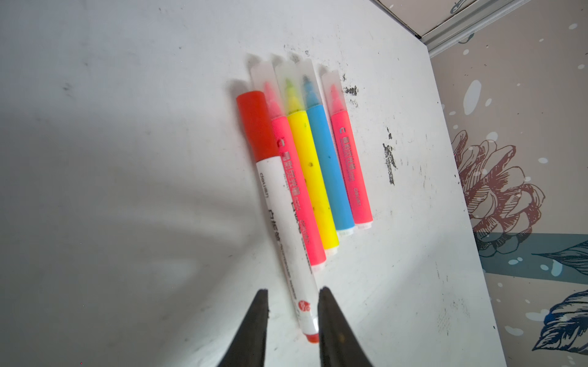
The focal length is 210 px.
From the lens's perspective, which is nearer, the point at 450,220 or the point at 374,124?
the point at 374,124

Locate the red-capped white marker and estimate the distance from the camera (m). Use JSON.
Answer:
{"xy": [282, 222], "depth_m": 0.122}

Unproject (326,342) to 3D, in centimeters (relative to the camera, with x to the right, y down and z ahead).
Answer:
(1.2, 5.4, 7.3)

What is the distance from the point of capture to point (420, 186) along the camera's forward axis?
293 millimetres

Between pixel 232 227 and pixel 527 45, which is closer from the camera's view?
pixel 232 227

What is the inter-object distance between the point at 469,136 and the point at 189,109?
1.862 ft

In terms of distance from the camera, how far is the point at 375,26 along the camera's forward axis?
0.29 m

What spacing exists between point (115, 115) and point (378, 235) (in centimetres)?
21.5

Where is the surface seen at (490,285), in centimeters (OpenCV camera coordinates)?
(44.2, 22.3, 46.2)

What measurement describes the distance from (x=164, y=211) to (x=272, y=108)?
84 mm

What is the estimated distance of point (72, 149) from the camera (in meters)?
0.08

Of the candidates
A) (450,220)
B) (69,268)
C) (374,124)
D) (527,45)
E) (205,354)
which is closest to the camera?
(69,268)

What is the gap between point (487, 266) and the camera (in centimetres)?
46.1

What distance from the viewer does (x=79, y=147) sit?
0.08 meters

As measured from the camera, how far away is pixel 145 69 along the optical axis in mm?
103

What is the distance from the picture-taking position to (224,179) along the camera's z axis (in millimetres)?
119

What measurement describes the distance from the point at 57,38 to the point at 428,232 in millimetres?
363

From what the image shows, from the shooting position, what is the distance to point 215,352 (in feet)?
0.33
